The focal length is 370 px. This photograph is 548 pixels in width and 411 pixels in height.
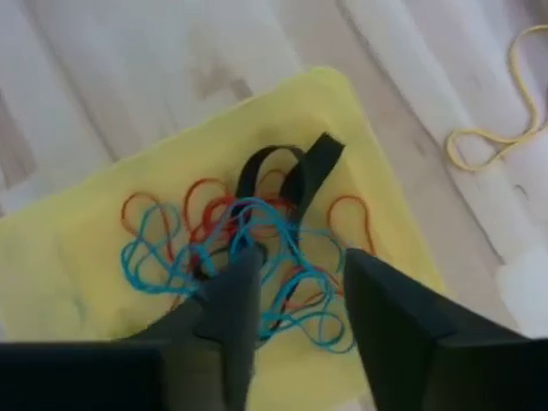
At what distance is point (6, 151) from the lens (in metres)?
0.295

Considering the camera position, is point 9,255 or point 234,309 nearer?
point 234,309

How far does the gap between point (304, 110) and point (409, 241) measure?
12.6cm

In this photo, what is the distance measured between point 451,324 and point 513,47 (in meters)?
0.288

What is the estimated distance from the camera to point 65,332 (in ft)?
0.956

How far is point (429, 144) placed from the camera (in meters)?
0.276

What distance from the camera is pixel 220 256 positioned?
26.5cm

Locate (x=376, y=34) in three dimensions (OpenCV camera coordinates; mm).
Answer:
(77, -129, 279)

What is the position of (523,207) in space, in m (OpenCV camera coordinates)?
(0.184, 0.001, 0.272)

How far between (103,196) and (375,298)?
0.854ft

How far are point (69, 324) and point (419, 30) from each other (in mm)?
353

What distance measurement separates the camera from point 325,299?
275 millimetres

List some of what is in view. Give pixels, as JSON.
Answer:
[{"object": "yellow band", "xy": [533, 121]}]

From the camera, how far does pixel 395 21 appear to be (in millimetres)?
278

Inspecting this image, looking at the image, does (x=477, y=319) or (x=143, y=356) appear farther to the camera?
(x=477, y=319)

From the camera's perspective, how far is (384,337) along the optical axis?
8.0 centimetres

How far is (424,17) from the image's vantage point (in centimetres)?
27.7
